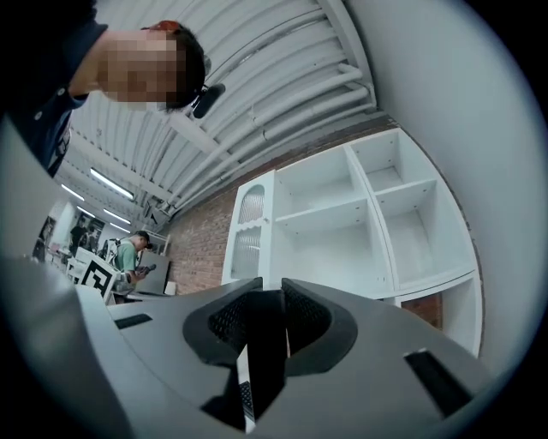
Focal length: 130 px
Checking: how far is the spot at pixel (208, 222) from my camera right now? ~1.65 meters.
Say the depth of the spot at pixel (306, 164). ~0.67 meters.
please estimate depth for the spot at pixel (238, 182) ~1.64 meters.
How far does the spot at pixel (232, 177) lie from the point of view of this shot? ~1.66 meters.
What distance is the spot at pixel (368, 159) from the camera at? ~0.58 meters.
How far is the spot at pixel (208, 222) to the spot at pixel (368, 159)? ~1.81 meters.
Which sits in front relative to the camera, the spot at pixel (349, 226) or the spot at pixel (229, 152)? The spot at pixel (349, 226).
